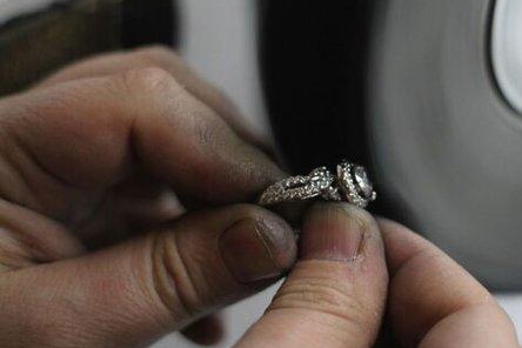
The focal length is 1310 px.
* **3D dist the silver ring at (323, 187) to point (336, 270):** 2.3cm
* **camera-nearest of point (396, 145) and the silver ring at (323, 187):** the silver ring at (323, 187)
* **camera range to point (336, 270):** 25.4cm
* **point (192, 233) distance to camera:** 26.6cm
* **point (255, 164) z-depth:** 27.9cm
* **measured distance point (192, 233) to point (396, 145):** 7.0cm
